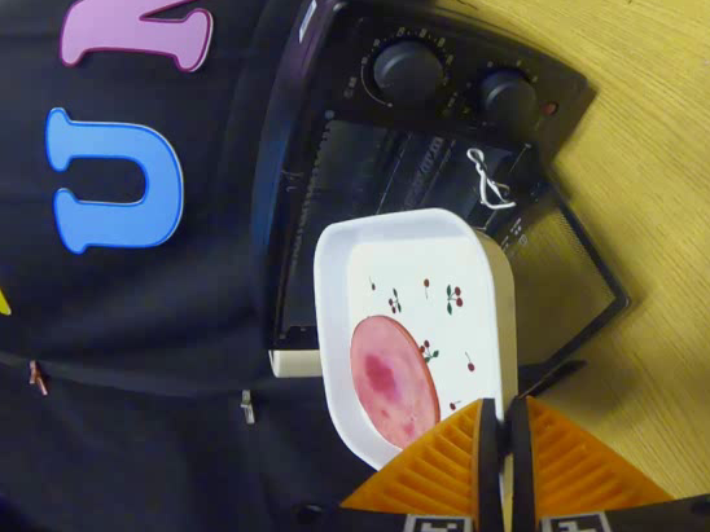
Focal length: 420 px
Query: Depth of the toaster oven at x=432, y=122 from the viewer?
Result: 8.9 inches
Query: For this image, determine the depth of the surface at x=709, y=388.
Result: 6.8 inches
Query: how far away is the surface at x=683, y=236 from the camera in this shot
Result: 7.3 inches
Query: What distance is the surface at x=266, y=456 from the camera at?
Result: 32.0 inches
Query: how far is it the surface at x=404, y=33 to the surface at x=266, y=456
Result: 35.2 inches
